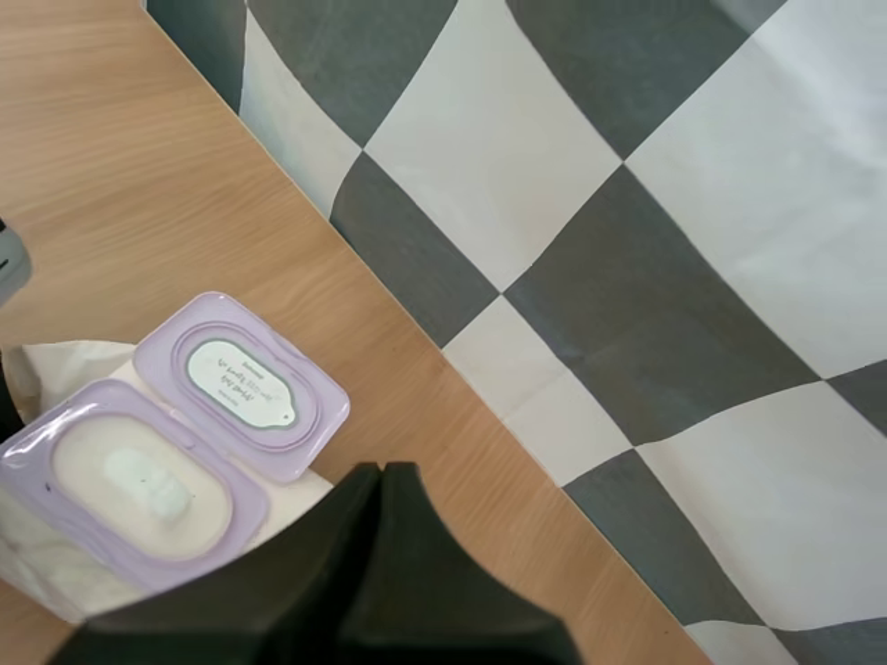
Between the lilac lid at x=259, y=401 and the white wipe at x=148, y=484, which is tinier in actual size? The white wipe
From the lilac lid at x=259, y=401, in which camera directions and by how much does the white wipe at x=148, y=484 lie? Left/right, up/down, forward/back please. Left: 1.4 inches, down: 1.3 inches and back: 1.9 inches
